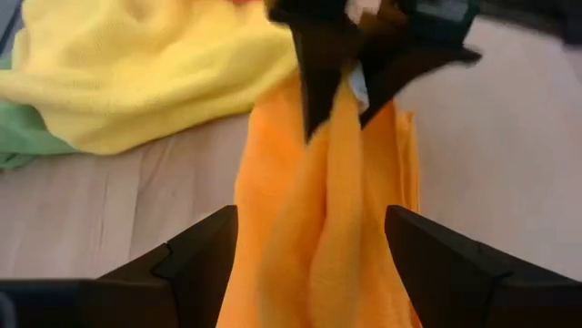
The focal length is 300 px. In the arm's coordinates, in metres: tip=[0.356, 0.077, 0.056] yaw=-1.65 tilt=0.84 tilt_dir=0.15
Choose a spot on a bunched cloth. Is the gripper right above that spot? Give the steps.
Bunched cloth: at (327, 229)
Going straight down, the gripper lands at: (320, 219)
Error right in the picture ≈ 0.002 m
Error up in the picture ≈ -0.004 m
Picture right, in the arm's axes = (cos(yaw), sin(yaw)) = (cos(-1.65), sin(-1.65)) = (-0.079, -0.997)
Picture up, in the arm's axes = (-sin(yaw), cos(yaw)) = (0.997, -0.079)
Move = error right * picture right + error up * picture up = 0.002 * (-0.079, -0.997) + (-0.004) * (0.997, -0.079) = (-0.004, -0.002) m
New position = tip + move = (0.356, 0.077) + (-0.004, -0.002) = (0.352, 0.075) m
Length of the move = sqrt((-0.004)^2 + (-0.002)^2) = 0.004 m
Lined up (within 0.02 m)? 0.004 < 0.02, so yes
